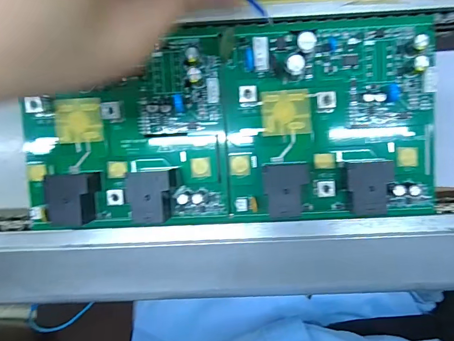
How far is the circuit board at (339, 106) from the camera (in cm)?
21.9
